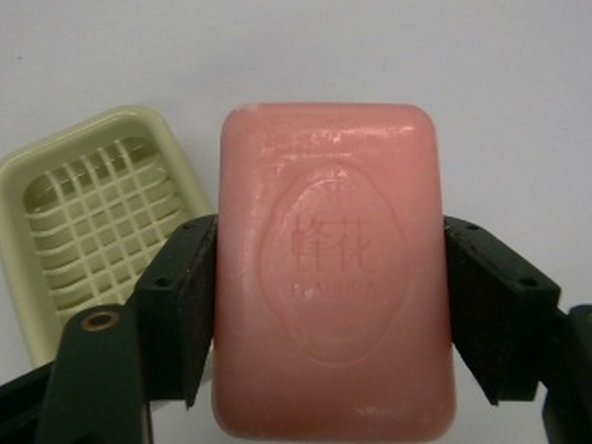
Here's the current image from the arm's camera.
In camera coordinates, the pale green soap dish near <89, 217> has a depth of eighteen centimetres.
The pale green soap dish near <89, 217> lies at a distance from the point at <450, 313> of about sixteen centimetres.
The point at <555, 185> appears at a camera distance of twenty-one centimetres.
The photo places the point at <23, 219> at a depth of seventeen centimetres.
